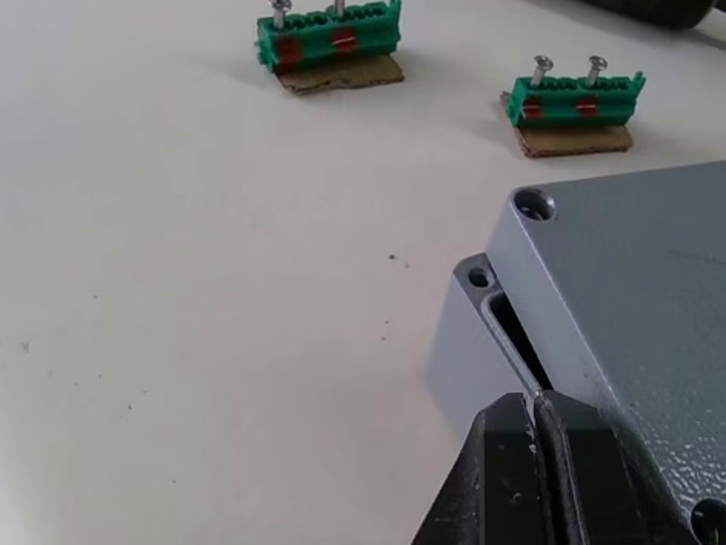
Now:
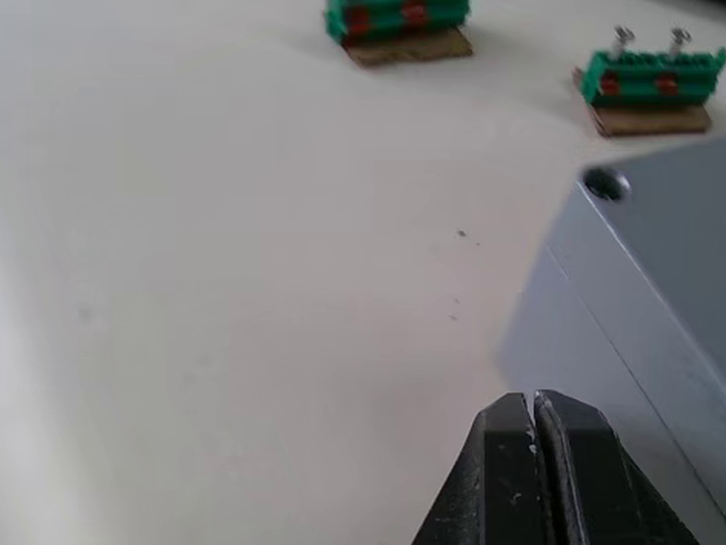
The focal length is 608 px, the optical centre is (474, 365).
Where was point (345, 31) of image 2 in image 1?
[276, 61]
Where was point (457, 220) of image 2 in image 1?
[387, 245]
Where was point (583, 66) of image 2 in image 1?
[509, 91]
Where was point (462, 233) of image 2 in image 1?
[392, 256]
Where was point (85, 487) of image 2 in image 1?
[27, 517]
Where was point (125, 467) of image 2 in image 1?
[66, 496]
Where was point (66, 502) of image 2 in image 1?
[8, 533]
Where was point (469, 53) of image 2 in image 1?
[401, 78]
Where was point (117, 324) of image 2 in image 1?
[55, 357]
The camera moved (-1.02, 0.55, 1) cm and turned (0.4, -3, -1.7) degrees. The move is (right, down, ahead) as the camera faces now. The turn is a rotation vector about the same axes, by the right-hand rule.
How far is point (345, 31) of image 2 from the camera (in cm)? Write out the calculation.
In image 1: (276, 61)
Lens distortion: small
Corrected for the turn = (276, 61) rotated by (-0.4, 3, 1.7) degrees = (320, 66)
Shift in y = 66 - 31 = 35 px
Pixels from centre = 66 - 365 = -299 px
Depth = (focal length * move down - pixels from centre * move ahead) / shift = (608 * 0.55 - (-299) * 1) / 35 = (334.4 - (-299)) / 35 = 633.4 / 35 = 18.1 cm
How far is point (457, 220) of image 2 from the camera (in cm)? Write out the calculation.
In image 1: (387, 245)
Lens distortion: small
Corrected for the turn = (387, 245) rotated by (-0.4, 3, 1.7) degrees = (423, 248)
Shift in x = 423 - 457 = -34 px
Pixels from centre = 423 - 474 = -51 px
Depth = (focal length * move right - pixels from centre * move ahead) / shift = (608 * (-1.02) - (-51) * 1) / (-34) = (-620.16 - (-51)) / (-34) = -569.16 / (-34) = 16.7 cm
